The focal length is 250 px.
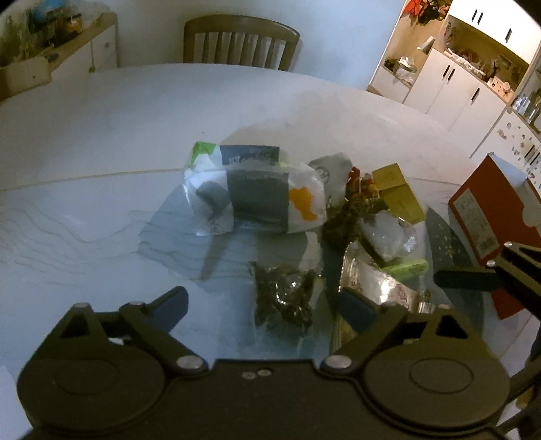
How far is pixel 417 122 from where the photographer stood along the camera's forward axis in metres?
0.487

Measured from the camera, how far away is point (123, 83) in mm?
322

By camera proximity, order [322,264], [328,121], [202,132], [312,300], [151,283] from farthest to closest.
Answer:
[328,121] → [202,132] → [322,264] → [312,300] → [151,283]

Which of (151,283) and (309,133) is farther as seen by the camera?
(309,133)

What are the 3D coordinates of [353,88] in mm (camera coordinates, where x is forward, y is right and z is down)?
(483, 197, -324)

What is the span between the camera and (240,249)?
203 mm

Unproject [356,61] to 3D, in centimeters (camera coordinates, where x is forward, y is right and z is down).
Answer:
(104.5, 47.3, -89.0)

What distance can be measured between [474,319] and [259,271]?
278mm

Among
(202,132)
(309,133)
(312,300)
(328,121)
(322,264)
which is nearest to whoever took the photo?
(312,300)

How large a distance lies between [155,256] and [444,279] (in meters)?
0.224

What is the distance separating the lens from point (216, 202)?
0.192 meters

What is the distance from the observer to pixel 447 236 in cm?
27.9

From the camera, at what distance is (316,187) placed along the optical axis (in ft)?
0.651

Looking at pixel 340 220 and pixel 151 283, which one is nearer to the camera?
pixel 151 283

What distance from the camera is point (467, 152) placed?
1.566 metres

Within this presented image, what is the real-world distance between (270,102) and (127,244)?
0.293 m

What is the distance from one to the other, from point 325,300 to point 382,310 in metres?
0.100

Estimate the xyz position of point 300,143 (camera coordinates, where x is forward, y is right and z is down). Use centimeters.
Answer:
(30.5, 4.3, -11.1)

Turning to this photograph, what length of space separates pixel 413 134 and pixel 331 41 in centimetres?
87.7

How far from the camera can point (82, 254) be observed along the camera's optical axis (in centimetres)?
16.7

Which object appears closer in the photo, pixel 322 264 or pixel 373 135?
pixel 322 264

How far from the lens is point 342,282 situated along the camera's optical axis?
0.168 m

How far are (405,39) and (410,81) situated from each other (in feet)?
2.077
